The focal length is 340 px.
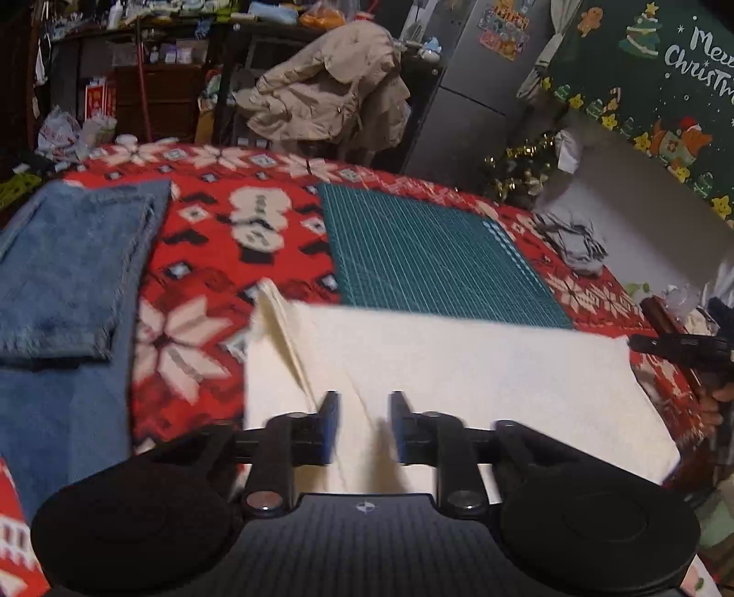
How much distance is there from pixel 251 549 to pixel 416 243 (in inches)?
14.53

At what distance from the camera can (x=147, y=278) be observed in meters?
0.226

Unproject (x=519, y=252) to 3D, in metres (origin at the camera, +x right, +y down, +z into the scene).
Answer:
(0.229, -0.102, 0.469)

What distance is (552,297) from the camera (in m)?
0.408

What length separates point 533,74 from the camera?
110.9cm

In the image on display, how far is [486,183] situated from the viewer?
1.549 m

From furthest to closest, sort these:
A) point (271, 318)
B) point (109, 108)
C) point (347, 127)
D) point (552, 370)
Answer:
point (109, 108) > point (347, 127) > point (552, 370) > point (271, 318)

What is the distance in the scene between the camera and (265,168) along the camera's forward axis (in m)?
0.413

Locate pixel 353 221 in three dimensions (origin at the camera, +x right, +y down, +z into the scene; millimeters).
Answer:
(-14, -112, 374)

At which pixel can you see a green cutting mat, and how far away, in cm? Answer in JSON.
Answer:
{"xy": [421, 252], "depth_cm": 37.2}

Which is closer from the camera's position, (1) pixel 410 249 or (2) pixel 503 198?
(1) pixel 410 249

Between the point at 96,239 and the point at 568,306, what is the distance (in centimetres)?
53.4

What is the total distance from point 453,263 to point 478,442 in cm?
31.0

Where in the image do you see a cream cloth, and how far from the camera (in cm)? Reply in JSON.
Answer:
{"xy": [459, 368], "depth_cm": 24.8}

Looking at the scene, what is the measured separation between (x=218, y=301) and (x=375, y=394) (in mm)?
131

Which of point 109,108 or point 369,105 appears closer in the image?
point 369,105

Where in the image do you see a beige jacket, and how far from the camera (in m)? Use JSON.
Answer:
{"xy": [330, 92], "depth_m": 0.888}

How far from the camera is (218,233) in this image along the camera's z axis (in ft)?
0.949

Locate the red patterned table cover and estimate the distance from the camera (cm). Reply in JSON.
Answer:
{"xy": [205, 275], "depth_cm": 24.8}

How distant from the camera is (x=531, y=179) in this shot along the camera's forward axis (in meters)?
1.374

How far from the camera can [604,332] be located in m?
0.399
